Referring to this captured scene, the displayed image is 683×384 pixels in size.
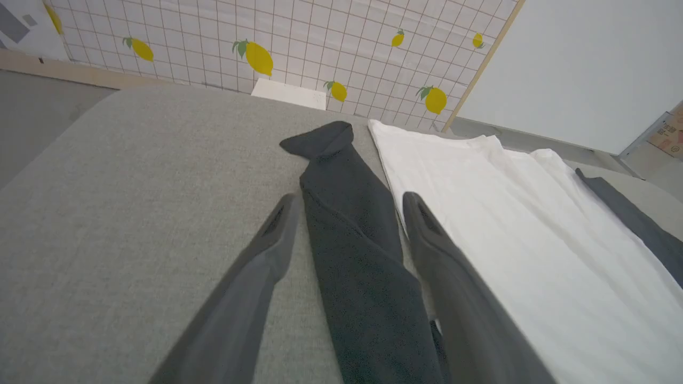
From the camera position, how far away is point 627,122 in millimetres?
1195

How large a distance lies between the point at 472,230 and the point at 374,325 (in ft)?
0.515

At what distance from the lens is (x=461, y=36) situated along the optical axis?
2.502 feet

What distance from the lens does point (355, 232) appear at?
0.224 m

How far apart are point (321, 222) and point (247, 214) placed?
0.065m

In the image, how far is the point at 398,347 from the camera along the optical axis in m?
0.169

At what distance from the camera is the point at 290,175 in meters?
0.274

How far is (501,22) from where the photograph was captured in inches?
29.07

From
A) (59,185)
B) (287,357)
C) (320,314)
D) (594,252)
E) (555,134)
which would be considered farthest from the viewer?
(555,134)

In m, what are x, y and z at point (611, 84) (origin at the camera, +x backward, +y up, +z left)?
(-1.054, 0.419, -1.153)

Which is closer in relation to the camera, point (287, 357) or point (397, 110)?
point (287, 357)

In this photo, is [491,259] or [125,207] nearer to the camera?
[125,207]

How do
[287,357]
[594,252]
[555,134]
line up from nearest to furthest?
[287,357] → [594,252] → [555,134]

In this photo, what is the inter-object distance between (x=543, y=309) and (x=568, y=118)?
4.451 ft

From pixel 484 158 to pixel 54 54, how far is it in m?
1.218

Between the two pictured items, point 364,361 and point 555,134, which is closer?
point 364,361

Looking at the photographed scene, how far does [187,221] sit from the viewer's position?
21.2 centimetres

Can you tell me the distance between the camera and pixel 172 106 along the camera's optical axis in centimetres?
32.1

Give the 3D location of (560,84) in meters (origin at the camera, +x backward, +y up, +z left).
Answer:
(-1.053, 0.409, -0.912)

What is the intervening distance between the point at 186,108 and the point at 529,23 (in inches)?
44.27

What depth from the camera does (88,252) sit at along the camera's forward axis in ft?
0.586

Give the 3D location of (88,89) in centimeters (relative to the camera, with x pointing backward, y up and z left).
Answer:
(-84.1, 31.2, 84.4)

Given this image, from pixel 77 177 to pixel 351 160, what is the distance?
0.840 ft
